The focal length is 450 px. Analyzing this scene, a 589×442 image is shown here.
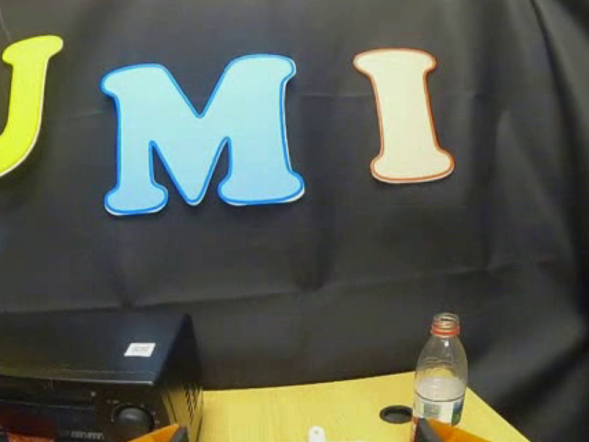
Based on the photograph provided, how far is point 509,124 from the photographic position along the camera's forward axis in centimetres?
76.8

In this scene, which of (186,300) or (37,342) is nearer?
(37,342)

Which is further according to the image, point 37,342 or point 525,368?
point 525,368

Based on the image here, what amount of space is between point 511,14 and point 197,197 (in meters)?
0.78

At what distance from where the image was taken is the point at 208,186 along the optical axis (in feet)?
2.29

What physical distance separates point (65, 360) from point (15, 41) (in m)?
0.69

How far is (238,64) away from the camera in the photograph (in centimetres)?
71.8

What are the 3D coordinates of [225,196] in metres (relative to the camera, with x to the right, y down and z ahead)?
(-0.110, -0.045, 0.697)

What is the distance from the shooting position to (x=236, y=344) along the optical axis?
2.230ft

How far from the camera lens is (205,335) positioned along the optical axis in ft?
2.21

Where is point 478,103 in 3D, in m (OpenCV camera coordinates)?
(0.344, -0.253, 0.760)

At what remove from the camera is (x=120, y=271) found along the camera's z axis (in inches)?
26.34

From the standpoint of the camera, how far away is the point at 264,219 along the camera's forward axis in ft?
2.31

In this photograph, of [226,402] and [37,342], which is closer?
[37,342]

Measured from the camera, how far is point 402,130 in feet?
2.44

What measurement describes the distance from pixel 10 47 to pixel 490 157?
93.5cm

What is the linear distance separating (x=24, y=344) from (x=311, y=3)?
0.78 metres

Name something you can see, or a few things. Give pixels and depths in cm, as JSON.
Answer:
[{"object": "plastic bottle", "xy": [439, 372], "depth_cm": 40.2}, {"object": "oven", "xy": [57, 369], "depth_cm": 35.6}]
